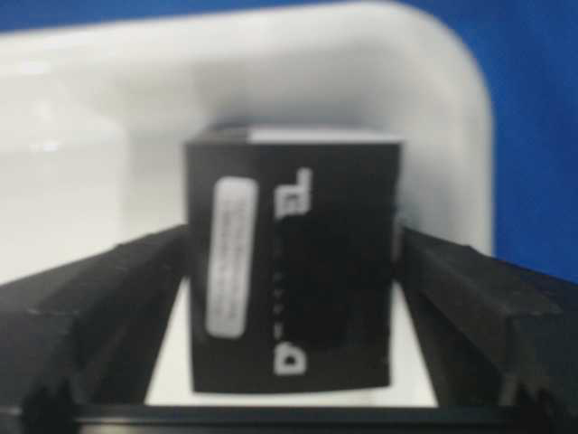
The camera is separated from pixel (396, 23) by 14.5 cm.
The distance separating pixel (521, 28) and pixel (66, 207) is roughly 14.5 cm.
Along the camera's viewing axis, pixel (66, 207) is 17.9 cm out.
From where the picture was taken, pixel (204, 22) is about 14.4 cm away.
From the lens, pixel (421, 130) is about 16.1 cm away.
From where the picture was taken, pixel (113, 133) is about 17.1 cm away.
